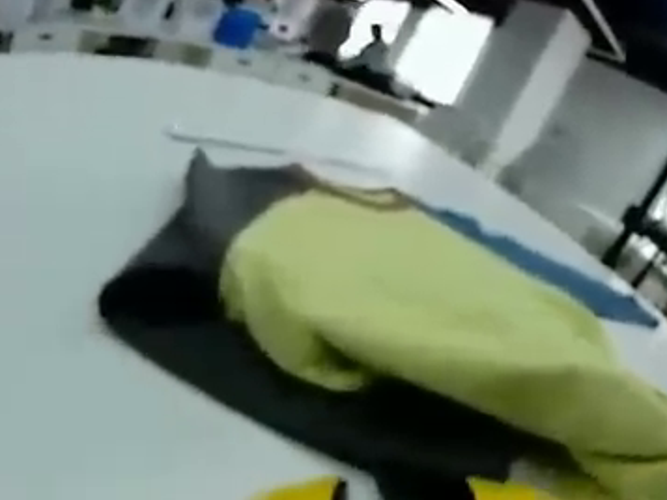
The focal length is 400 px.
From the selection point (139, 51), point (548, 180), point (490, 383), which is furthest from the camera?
point (548, 180)

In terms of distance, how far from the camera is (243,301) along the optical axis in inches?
6.40

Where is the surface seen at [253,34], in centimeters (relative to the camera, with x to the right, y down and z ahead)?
(-52.2, -129.7, 209.9)

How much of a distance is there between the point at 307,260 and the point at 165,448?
13.6cm

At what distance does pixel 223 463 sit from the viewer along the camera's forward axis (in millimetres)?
108

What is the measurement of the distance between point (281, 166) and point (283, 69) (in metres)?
2.13

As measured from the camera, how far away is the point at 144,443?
4.11 inches

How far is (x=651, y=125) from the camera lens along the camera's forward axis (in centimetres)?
328.4

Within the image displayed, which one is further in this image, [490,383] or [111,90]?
[111,90]

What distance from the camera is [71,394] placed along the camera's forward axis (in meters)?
0.11

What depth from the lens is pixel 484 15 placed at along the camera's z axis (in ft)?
14.37

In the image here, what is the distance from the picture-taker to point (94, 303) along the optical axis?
0.15 m

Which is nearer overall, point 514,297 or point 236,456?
point 236,456

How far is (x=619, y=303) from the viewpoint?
0.45m

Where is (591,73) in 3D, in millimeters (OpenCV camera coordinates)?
(3032, -2381, 3846)

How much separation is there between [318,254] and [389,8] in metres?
6.56

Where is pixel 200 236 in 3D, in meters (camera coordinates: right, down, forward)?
(-0.070, -0.009, 0.201)

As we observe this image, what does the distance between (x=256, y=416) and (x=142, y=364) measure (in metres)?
0.05

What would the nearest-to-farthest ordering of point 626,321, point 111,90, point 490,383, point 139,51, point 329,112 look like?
1. point 490,383
2. point 626,321
3. point 111,90
4. point 329,112
5. point 139,51

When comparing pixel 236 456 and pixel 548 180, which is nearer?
pixel 236 456

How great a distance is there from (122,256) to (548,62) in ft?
14.87

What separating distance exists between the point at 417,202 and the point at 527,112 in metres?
4.14

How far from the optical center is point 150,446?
104mm
